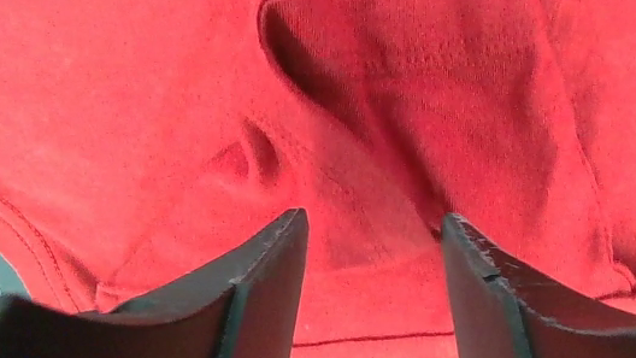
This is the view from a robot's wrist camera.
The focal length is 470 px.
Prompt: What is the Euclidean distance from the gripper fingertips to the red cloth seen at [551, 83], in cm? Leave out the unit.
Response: 7.1

